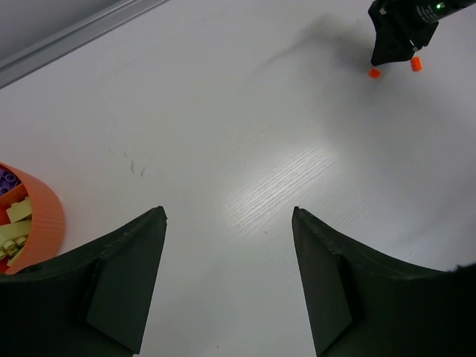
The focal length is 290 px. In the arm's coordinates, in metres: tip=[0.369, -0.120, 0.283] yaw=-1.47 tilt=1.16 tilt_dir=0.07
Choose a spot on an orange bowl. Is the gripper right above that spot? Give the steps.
Orange bowl: pixel (47, 233)
Going straight down, the gripper lands at: (221, 247)
Offset right in the image: about -0.203 m
Offset up in the image: about 0.011 m
Image right, in the arm's axes = (cos(yaw), sin(yaw)) = (cos(-1.47), sin(-1.47)) = (0.101, -0.995)
Image up, in the arm's axes = (-sin(yaw), cos(yaw)) = (0.995, 0.101)
Move = offset right * image right + offset up * image up = -0.203 * (0.101, -0.995) + 0.011 * (0.995, 0.101) = (-0.010, 0.203) m
New position = tip + move = (0.369, -0.120) + (-0.010, 0.203) = (0.359, 0.083) m
Length of the move = sqrt((-0.010)^2 + 0.203^2) = 0.203 m
Lined up (within 0.02 m)? 0.203 >= 0.02, so no
